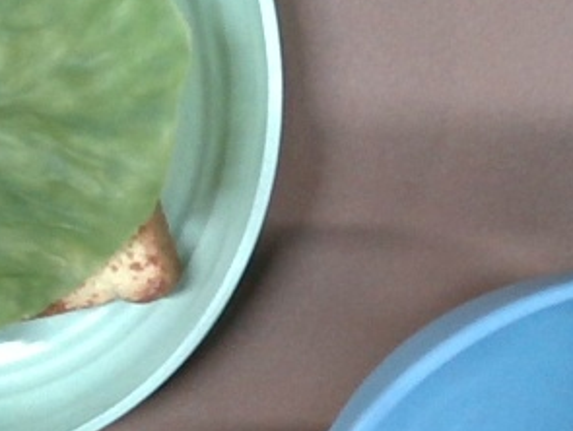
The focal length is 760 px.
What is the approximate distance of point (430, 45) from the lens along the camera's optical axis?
20.3 cm

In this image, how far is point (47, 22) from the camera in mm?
178

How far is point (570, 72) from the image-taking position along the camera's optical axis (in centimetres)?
20.2

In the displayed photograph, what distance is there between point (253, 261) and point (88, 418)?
61 millimetres

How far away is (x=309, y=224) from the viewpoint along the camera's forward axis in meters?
0.211

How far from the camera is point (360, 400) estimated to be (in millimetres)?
137

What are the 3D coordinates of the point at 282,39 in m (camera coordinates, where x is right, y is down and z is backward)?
(-0.001, -0.045, -0.206)

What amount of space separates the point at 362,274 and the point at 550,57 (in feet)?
0.251

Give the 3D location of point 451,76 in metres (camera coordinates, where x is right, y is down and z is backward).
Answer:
(0.044, -0.036, -0.204)

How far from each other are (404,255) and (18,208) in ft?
0.329

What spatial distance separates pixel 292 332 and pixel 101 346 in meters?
0.053

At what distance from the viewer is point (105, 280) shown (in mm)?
188

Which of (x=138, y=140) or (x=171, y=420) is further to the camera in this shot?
(x=171, y=420)

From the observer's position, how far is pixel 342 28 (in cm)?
20.4

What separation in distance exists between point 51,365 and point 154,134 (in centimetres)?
8.1

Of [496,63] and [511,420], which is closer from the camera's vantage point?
[511,420]

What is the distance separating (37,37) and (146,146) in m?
0.036

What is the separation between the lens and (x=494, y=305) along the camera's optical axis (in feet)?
0.438

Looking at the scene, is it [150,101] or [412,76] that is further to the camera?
[412,76]

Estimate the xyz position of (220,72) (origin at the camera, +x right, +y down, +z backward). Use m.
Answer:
(-0.016, -0.035, -0.198)

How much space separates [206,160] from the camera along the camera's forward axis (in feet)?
0.666
